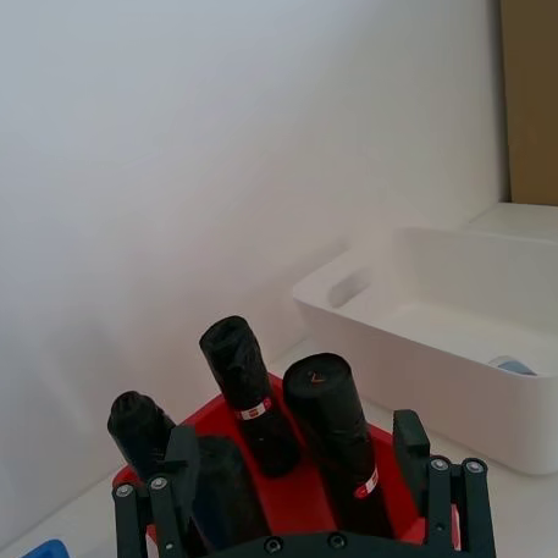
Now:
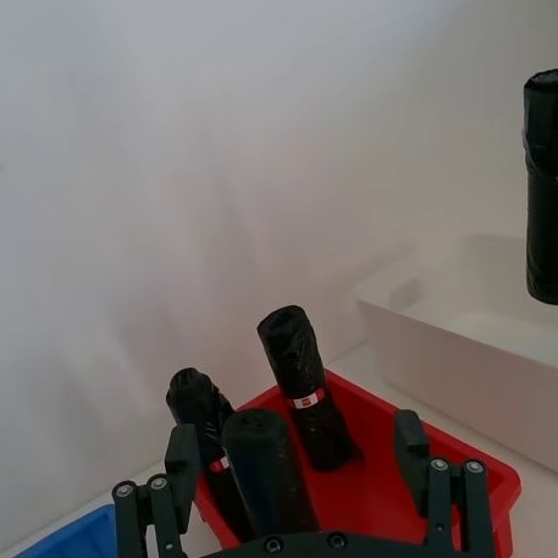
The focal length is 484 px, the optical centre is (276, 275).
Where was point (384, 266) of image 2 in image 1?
[321, 262]
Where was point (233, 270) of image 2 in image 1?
[169, 277]
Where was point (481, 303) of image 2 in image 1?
[415, 294]
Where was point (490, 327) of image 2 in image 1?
[424, 318]
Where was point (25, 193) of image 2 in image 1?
out of view
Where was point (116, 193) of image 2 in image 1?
[37, 203]
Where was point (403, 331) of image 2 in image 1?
[345, 332]
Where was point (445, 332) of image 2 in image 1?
[386, 334]
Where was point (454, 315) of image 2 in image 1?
[390, 308]
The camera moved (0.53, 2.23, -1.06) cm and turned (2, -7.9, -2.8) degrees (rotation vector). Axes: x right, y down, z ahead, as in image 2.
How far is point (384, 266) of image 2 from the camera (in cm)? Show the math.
Same point in image 1: (321, 262)
Lens distortion: small
With the camera's turn undone = (321, 262) rotated by (-2, 7.9, 2.8) degrees = (390, 283)
Disparity in y = 283 - 266 = 17 px
Pixels from centre = 283 - 275 = 8 px
Depth = (focal length × move down - pixels from centre × move ahead) / disparity = (484 × 2.23 - 8 × (-1.06)) / 17 = (1079.32 - (-8.48)) / 17 = 1087.8 / 17 = 64.0 cm
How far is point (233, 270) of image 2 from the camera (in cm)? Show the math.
Same point in image 1: (169, 277)
Lens distortion: small
With the camera's turn undone = (169, 277) rotated by (-2, 7.9, 2.8) degrees = (237, 290)
Disparity in y = 290 - 270 = 20 px
Pixels from centre = 290 - 275 = 15 px
Depth = (focal length × move down - pixels from centre × move ahead) / disparity = (484 × 2.23 - 15 × (-1.06)) / 20 = (1079.32 - (-15.9)) / 20 = 1095.22 / 20 = 54.8 cm
